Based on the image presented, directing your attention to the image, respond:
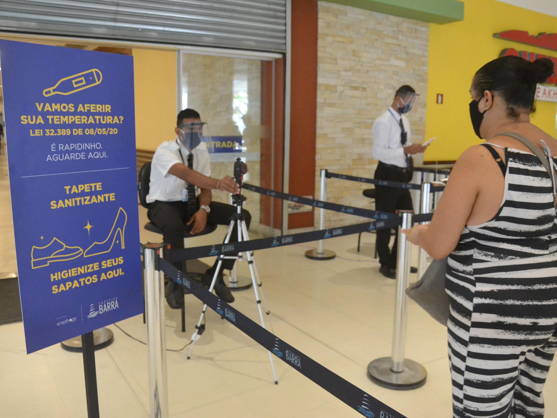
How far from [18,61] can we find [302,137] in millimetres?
4821

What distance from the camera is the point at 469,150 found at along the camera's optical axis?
1.43 meters

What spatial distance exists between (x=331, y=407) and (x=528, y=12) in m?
8.90

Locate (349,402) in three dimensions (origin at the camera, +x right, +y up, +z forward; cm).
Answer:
(17, -47, 119)

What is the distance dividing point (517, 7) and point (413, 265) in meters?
6.16

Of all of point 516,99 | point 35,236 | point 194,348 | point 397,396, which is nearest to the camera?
point 516,99

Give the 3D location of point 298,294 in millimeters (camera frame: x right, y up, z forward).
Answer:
(172, -740, 4234)

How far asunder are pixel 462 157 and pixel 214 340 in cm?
237

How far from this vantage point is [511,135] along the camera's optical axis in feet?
4.67

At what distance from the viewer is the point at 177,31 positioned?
201 inches

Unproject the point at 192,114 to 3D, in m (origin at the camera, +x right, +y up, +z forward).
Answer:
(-0.67, 0.74, 3.84)

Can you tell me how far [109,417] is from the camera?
2.44 metres

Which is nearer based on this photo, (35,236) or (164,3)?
(35,236)

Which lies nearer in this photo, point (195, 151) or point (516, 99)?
point (516, 99)

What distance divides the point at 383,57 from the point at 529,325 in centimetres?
613

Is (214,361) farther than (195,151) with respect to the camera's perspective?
No

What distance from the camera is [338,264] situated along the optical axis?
17.1 ft

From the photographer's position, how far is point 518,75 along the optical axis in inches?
57.2

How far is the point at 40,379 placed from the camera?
281 cm

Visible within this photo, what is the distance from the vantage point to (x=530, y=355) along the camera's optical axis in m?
1.59

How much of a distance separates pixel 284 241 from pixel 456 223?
1.06 m

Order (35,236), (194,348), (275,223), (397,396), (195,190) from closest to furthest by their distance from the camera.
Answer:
(35,236)
(397,396)
(194,348)
(195,190)
(275,223)

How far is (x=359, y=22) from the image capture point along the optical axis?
6579mm
